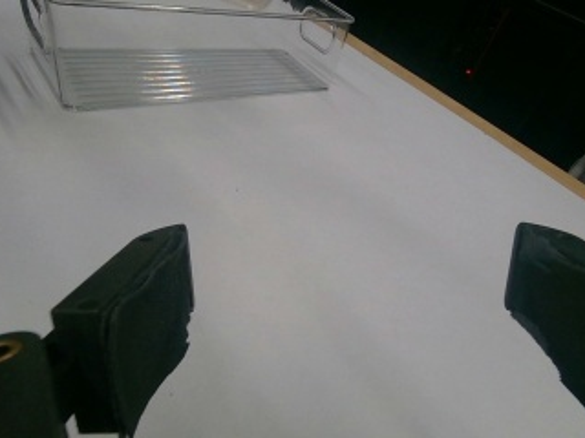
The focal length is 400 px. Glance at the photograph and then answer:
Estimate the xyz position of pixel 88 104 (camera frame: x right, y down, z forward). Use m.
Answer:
(-0.144, -0.081, 0.288)

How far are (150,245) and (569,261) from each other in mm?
83

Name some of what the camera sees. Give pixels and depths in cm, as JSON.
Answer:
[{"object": "tray", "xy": [176, 62], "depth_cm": 36.4}]

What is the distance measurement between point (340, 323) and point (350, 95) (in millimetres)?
287

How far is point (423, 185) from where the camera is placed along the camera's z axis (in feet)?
1.07

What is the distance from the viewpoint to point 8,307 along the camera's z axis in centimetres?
17.2

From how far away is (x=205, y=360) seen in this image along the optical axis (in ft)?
0.57

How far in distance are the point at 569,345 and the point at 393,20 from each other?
1.67 metres

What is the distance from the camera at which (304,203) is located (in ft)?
0.88

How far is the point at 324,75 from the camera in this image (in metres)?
0.42

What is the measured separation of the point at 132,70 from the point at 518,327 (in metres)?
0.35

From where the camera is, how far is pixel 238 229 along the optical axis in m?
0.24

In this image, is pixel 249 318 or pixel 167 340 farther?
pixel 249 318

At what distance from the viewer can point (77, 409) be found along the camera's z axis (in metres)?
0.07

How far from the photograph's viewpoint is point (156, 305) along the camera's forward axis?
76mm

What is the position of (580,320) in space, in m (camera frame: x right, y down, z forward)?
(0.052, 0.019, 0.069)

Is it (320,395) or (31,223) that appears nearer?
(320,395)

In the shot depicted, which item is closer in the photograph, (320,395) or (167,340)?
(167,340)
